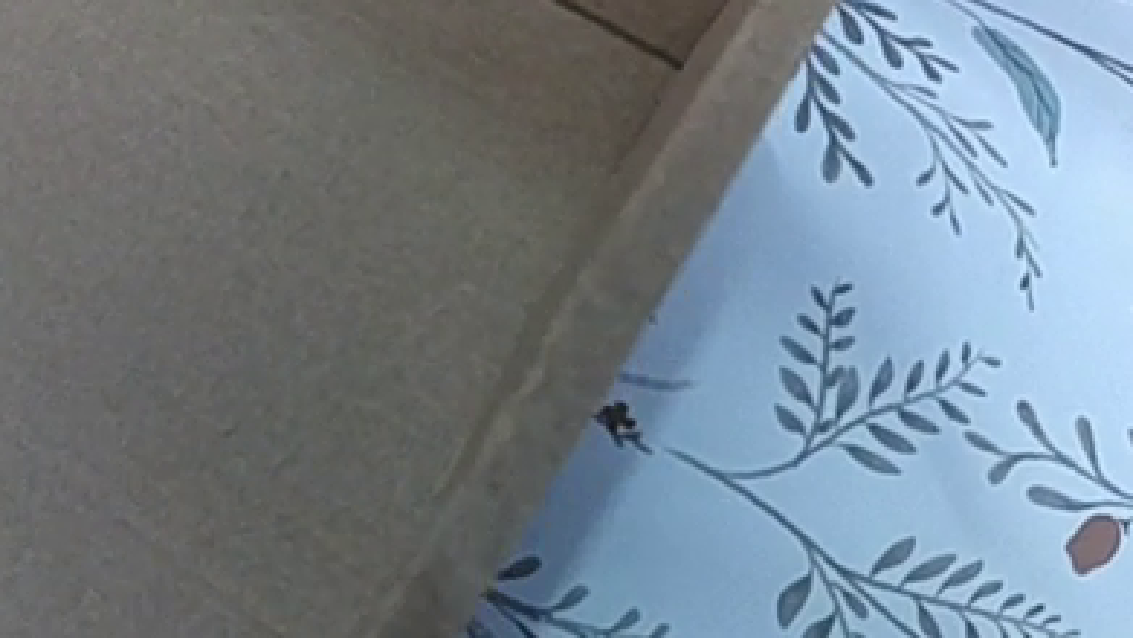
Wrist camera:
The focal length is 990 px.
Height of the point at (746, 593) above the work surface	0.000m
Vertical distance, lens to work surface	0.116m
